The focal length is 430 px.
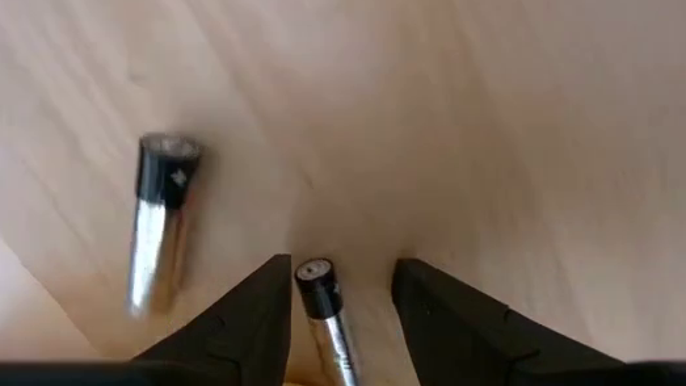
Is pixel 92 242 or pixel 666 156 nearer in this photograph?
pixel 666 156

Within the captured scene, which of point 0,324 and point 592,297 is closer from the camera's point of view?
point 592,297

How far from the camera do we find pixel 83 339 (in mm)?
128

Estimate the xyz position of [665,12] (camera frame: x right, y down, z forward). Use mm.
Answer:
(56, -31, 77)

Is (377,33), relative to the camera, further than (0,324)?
No

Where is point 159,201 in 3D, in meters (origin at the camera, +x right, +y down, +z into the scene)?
(-0.044, 0.002, 0.099)

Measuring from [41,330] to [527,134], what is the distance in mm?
152

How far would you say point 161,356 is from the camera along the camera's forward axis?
5.5 centimetres

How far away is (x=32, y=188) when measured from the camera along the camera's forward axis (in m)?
0.11

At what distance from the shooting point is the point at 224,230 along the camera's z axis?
106 mm

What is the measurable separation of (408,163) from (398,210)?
11mm

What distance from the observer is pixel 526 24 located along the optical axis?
0.264 feet

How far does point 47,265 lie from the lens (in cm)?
11.9

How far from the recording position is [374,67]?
8.7 centimetres

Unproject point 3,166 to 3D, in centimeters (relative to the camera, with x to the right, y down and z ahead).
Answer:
(-9.2, -0.7, 10.8)

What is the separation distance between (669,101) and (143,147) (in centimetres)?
10.8

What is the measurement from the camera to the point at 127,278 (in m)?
0.11

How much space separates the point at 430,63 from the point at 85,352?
134mm

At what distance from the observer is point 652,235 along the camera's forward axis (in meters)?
0.09

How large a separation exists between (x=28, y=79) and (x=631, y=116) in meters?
0.13

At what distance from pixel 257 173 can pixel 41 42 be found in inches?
2.30
